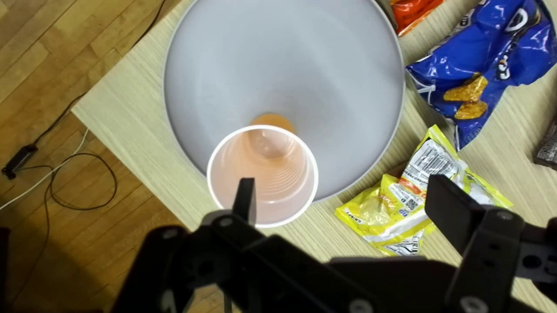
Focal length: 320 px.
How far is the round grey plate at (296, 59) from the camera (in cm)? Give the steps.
Real span ≈ 26.3 cm
Edge pixels: (165, 100), (401, 100)
Apparent span = 401 - 165 = 236 px
Depth = focal length · real span / apparent span = 320 · 26.3 / 236 = 35.7 cm
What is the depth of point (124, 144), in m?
0.378
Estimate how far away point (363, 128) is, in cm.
36.7
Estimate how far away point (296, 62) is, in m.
0.349
